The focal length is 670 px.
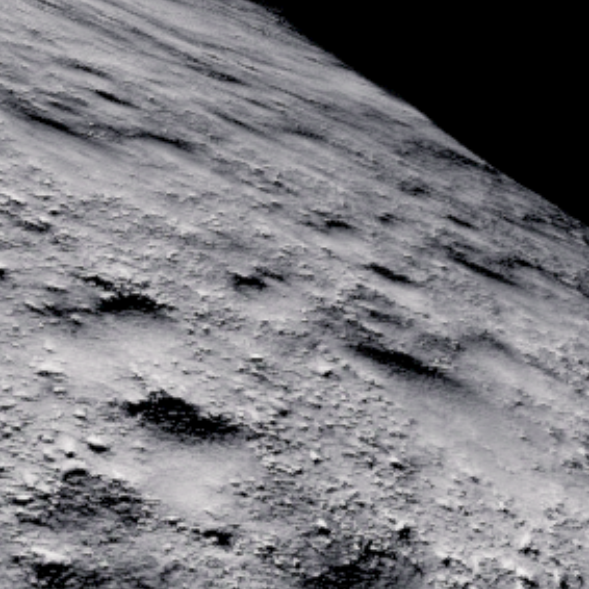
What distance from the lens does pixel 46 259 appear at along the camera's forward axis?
4288 mm

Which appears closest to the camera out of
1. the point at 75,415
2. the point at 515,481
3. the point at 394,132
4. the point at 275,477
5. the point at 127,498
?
the point at 127,498

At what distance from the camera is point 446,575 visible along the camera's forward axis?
3610 millimetres

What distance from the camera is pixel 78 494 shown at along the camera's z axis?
2.82 meters

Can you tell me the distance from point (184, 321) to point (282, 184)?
427cm

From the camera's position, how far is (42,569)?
245cm

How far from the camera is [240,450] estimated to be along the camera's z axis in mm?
3618

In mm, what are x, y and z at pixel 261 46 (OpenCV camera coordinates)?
(-889, -6217, 16424)

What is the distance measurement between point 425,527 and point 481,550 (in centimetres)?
36

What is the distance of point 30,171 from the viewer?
5300 mm

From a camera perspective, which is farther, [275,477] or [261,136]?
[261,136]

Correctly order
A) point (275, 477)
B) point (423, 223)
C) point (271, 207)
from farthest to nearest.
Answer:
1. point (423, 223)
2. point (271, 207)
3. point (275, 477)

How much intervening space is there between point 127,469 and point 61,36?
8.62m

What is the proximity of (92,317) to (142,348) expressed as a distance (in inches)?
14.5

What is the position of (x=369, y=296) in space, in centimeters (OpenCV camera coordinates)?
(68, 1, 650)

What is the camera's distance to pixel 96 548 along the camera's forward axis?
2.65 meters

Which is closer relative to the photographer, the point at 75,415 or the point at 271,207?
the point at 75,415

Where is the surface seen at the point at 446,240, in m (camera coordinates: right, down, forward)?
(2.11, -0.79, 9.80)

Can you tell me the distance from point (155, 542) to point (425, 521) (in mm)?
1728

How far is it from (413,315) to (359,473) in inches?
113

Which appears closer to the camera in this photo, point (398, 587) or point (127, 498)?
point (127, 498)

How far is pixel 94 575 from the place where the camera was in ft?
8.35

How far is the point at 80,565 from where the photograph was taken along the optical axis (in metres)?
2.55
